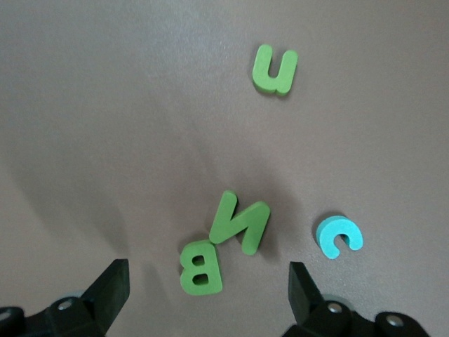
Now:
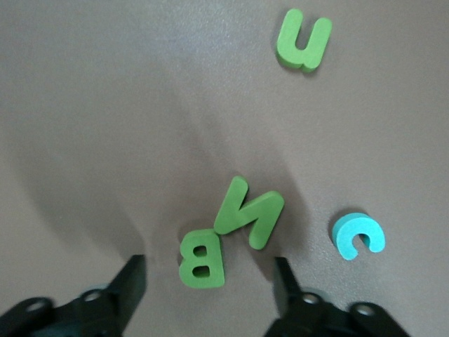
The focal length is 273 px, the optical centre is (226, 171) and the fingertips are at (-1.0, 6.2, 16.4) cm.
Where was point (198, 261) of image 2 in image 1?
[197, 270]
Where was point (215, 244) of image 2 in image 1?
[212, 253]
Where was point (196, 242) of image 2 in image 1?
[194, 252]
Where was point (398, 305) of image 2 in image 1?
[382, 298]
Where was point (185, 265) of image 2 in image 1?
[185, 275]
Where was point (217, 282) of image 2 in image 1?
[215, 288]
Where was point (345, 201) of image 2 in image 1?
[325, 206]
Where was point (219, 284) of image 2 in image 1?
[218, 290]
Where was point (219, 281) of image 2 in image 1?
[218, 288]
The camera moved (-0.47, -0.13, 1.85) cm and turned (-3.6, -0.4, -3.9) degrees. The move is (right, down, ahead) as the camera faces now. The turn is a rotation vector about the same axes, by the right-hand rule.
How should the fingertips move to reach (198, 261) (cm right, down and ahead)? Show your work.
In image 1: (197, 270)
Lens distortion: small
With the camera's turn undone = (197, 270) rotated by (3.6, 0.4, 3.9) degrees = (194, 249)
Shift in y = 249 - 261 = -12 px
Pixels from centre = 249 - 171 = 78 px
Depth = (focal length * move down - pixels from centre * move ahead) / shift = (273 * (-0.13) - 78 * 1.85) / (-12) = (-35.49 - 144.3) / (-12) = -179.79 / (-12) = 15.0 cm
Right of the camera = (x - centre x) * depth / focal length = (198 - 226) * 15.0 / 273 = -1.5 cm
Down from the camera = (y - centre y) * depth / focal length = (261 - 171) * 15.0 / 273 = 4.9 cm
From the fingertips = (right, down, depth) - fingertips = (-1.5, 4.9, 15.0) - (-1.0, 6.2, 16.4) = (-0.5, -1.3, -1.4) cm
Is that point where the fingertips would close? maybe
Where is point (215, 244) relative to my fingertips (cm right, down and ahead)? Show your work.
In image 1: (212, 253)
Lens distortion: small
With the camera's turn undone = (212, 253) rotated by (3.6, 0.4, 3.9) degrees = (209, 234)
Shift in y = 234 - 244 = -10 px
Pixels from centre = 234 - 171 = 63 px
Depth = (focal length * move down - pixels from centre * move ahead) / shift = (273 * (-0.13) - 63 * 1.85) / (-10) = (-35.49 - 116.55) / (-10) = -152.04 / (-10) = 15.2 cm
Right of the camera = (x - centre x) * depth / focal length = (215 - 226) * 15.2 / 273 = -0.6 cm
Down from the camera = (y - centre y) * depth / focal length = (244 - 171) * 15.2 / 273 = 4.1 cm
From the fingertips = (right, down, depth) - fingertips = (-0.6, 4.1, 15.2) - (-1.0, 6.2, 16.4) = (0.4, -2.1, -1.2) cm
Is that point where the fingertips would close? no
